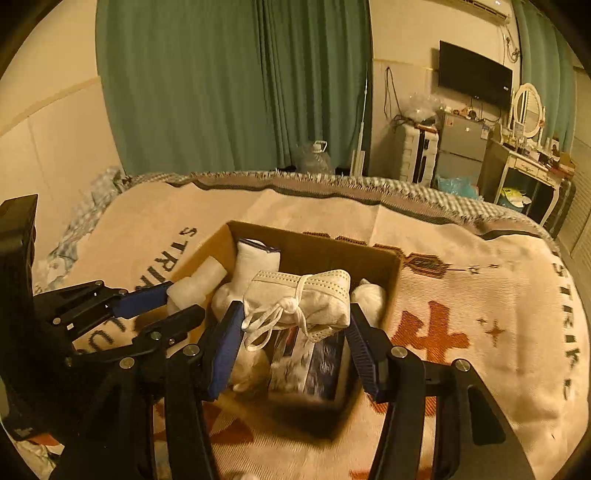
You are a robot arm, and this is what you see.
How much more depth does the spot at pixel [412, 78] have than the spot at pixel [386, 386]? 48.3 inches
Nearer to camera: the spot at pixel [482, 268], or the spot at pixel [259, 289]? The spot at pixel [259, 289]
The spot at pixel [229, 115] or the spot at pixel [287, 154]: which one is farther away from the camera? The spot at pixel [287, 154]
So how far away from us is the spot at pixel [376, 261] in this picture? 8.8 inches
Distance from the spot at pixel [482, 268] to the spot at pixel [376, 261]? 7.7 inches
